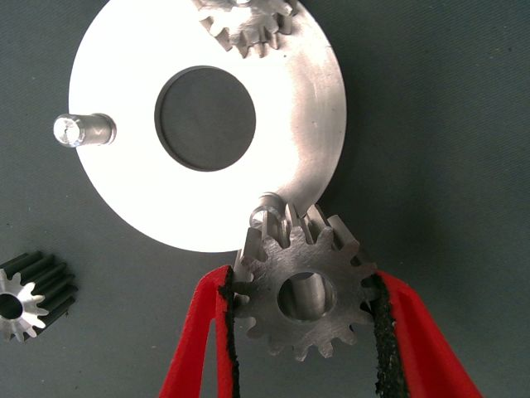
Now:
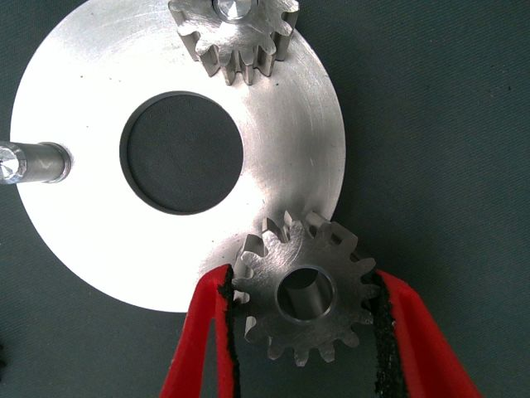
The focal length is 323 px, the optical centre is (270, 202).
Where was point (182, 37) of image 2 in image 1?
[200, 21]
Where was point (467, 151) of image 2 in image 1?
[463, 112]
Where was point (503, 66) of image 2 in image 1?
[504, 27]
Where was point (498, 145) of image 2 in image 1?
[495, 106]
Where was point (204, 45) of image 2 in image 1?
[218, 28]
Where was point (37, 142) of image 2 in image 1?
[91, 113]
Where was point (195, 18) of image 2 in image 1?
[210, 4]
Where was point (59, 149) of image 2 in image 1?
[107, 119]
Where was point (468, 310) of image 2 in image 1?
[459, 257]
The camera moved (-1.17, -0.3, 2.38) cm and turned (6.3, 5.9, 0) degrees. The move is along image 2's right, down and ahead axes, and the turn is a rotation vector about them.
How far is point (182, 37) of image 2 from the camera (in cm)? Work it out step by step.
In image 1: (200, 21)
Lens distortion: small
With the camera's turn undone = (200, 21) rotated by (-6.3, -5.9, 0) degrees = (169, 61)
Disparity in y = 61 − 37 = 24 px
Pixels from centre = 61 − 202 = -141 px
Depth = (focal length × move down − pixels from centre × move ahead) ÷ disparity = (323 × (-0.3) − (-141) × 2.38) ÷ 24 = (-96.9 − (-335.58)) ÷ 24 = 238.68 ÷ 24 = 9.9 cm
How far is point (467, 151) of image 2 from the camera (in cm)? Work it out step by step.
In image 1: (463, 112)
Lens distortion: small
With the camera's turn undone = (463, 112) rotated by (-6.3, -5.9, 0) degrees = (417, 153)
Disparity in x = 417 − 467 = -50 px
Pixels from centre = 417 − 270 = 147 px
Depth = (focal length × move right − pixels from centre × move ahead) ÷ disparity = (323 × (-1.17) − 147 × 2.38) ÷ (-50) = (-377.91 − 349.86) ÷ (-50) = -727.77 ÷ (-50) = 14.6 cm
